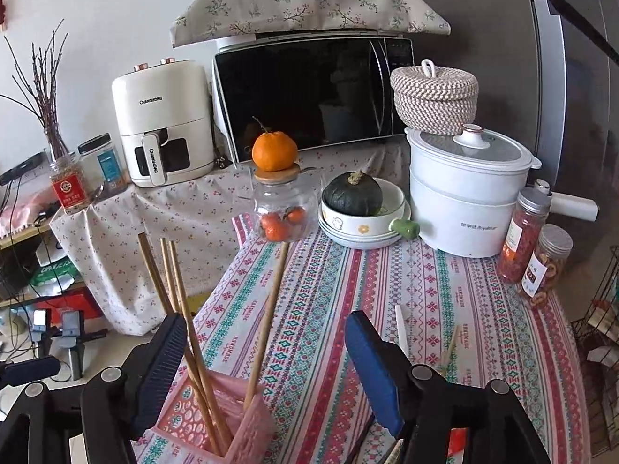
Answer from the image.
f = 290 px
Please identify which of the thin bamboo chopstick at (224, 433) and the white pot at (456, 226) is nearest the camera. The thin bamboo chopstick
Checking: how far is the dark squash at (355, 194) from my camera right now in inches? Roughly 17.7 in
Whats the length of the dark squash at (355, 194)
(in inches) Roughly 4.1 in
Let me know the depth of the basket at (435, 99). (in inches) Roughly 13.9 in
